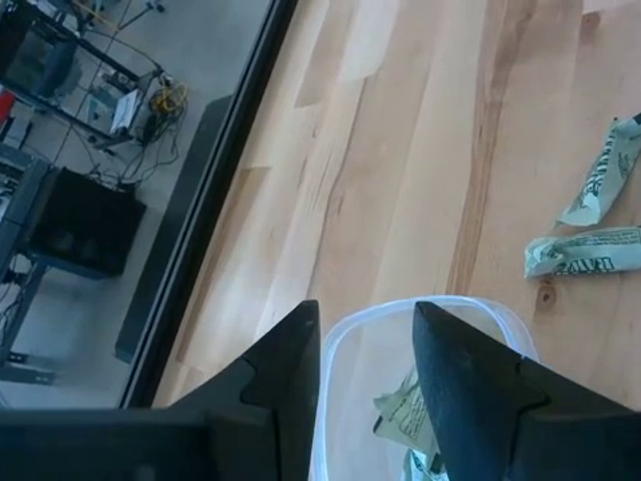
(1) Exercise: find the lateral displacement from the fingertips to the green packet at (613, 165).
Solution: For the green packet at (613, 165): 108 millimeters to the right.
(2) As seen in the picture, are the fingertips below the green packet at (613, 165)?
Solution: Yes.
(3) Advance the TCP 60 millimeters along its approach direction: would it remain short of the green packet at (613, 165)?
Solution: yes
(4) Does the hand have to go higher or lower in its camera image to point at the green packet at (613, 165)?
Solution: The answer is up.
